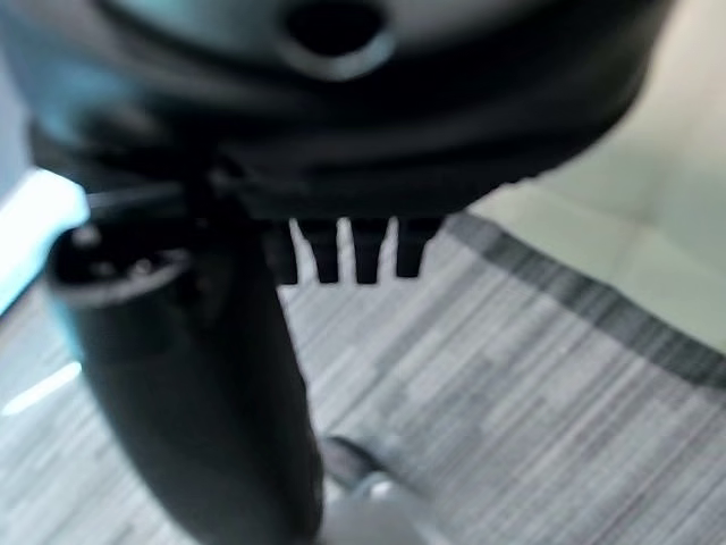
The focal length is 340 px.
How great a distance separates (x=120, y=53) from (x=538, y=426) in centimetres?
58.3

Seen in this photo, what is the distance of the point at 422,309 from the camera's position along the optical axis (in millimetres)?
619

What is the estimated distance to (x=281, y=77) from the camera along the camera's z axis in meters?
0.047

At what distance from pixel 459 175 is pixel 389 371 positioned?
571 millimetres

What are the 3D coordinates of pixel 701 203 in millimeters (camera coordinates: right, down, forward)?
(217, -51, 217)

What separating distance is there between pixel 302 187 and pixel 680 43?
264 millimetres

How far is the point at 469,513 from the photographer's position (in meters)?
0.489

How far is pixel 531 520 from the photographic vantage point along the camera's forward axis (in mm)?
464

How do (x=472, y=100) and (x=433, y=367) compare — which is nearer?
(x=472, y=100)

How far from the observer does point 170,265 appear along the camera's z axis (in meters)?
0.061

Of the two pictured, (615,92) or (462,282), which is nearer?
(615,92)

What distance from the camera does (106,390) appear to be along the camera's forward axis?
6.7cm

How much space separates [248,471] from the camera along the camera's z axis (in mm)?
83

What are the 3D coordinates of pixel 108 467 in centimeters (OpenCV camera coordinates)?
(-58.5, 42.2, 78.6)

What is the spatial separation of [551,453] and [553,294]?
23.2cm

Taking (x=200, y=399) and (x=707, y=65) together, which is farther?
(x=707, y=65)

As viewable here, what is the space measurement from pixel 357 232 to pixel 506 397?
1.639 feet

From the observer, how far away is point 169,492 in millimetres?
83

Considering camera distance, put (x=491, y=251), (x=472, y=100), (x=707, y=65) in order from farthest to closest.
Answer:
1. (x=491, y=251)
2. (x=707, y=65)
3. (x=472, y=100)

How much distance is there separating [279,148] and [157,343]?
0.135 feet

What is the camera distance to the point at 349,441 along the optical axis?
0.589 m

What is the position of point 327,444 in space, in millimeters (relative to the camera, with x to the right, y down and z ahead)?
(-61, 278, 593)

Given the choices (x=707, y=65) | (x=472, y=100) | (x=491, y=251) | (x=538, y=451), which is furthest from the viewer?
(x=491, y=251)
